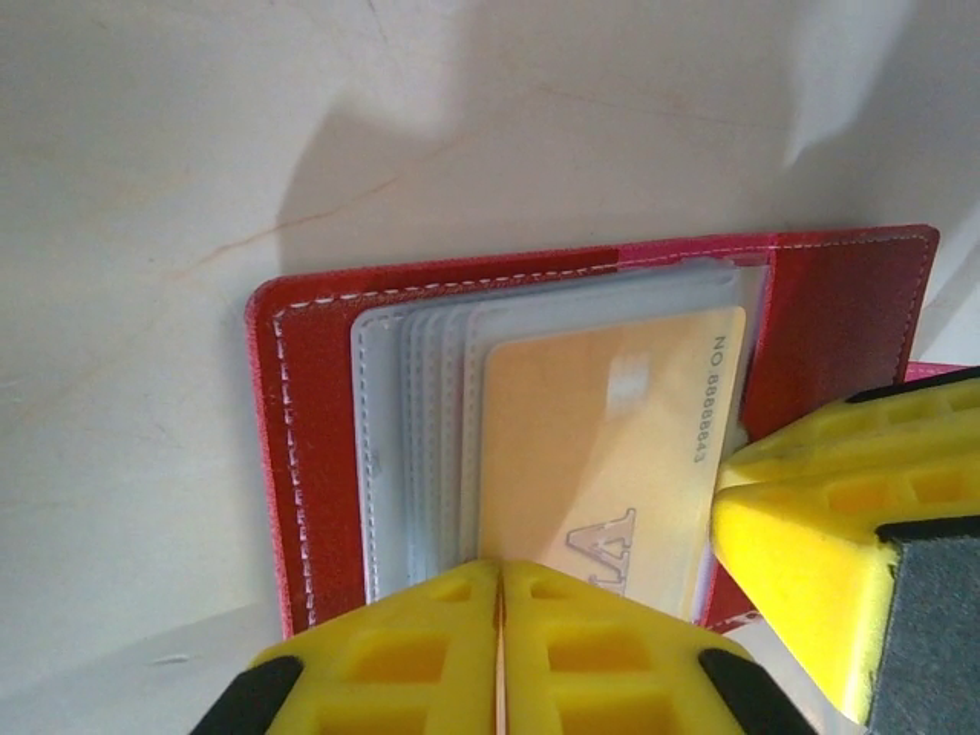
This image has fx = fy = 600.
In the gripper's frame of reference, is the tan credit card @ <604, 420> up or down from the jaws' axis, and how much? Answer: Up 2.4 cm
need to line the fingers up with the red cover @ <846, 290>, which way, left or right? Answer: Right
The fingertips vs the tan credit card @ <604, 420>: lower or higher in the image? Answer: Lower
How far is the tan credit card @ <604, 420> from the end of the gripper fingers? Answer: 3.1 cm
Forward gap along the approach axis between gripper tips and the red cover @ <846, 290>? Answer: 6.0 cm
